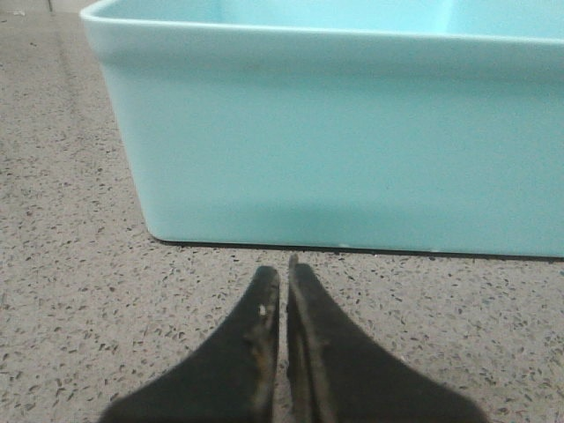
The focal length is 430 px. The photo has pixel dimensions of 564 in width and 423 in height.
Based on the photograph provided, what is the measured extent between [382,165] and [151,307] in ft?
0.361

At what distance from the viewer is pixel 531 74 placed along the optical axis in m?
0.152

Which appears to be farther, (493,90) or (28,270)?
(28,270)

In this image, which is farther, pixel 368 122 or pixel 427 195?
pixel 427 195

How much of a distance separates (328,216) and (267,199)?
0.094 feet

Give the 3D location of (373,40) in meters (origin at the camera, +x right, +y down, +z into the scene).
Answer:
(0.030, -0.051, 0.146)

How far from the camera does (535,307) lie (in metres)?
0.186

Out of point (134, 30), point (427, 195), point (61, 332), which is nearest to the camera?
point (134, 30)

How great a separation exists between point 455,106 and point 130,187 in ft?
0.579

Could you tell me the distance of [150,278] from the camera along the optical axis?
0.623ft

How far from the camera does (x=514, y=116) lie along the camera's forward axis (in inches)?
6.40

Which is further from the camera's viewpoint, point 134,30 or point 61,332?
point 61,332

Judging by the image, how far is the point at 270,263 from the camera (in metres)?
0.201

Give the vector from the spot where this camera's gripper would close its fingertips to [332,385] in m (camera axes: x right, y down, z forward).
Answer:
(0.007, -0.007, -0.057)

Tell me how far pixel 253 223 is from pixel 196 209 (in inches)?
1.03

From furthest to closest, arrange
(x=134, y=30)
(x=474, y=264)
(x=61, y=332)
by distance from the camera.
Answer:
(x=474, y=264) → (x=61, y=332) → (x=134, y=30)

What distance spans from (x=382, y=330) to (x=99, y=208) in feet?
0.509

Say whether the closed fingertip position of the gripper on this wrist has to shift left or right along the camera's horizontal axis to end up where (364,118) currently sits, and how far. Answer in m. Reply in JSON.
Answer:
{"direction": "right", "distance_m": 0.031}

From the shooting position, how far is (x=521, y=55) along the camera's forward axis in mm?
148

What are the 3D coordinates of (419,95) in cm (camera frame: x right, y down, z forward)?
(4.9, -3.5, 15.8)

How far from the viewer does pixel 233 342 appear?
0.074m

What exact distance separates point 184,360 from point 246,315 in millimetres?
18

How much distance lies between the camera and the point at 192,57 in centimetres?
15.0

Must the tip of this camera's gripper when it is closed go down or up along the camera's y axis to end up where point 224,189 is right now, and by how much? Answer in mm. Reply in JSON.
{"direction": "up", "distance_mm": 35}

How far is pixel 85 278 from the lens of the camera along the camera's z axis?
0.188 meters

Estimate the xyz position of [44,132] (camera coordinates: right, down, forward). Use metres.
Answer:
(-0.163, -0.042, 0.300)

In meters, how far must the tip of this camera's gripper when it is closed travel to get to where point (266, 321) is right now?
0.036
